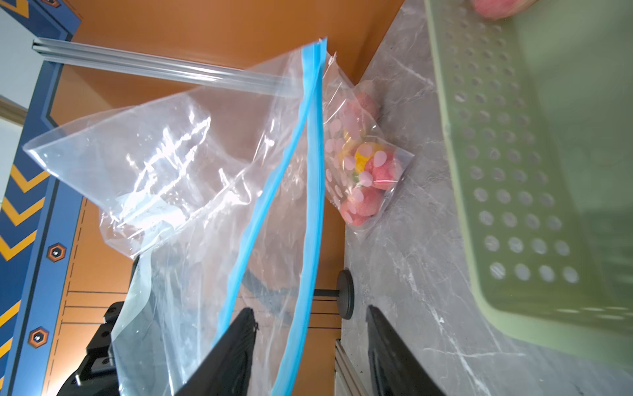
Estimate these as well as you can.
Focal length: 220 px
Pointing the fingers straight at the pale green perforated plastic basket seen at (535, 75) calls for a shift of 181 mm right and 87 mm up.
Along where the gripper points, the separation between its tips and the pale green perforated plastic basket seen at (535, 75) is 139 mm.
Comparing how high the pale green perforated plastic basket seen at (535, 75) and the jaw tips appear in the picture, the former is higher.
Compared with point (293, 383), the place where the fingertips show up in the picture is higher.
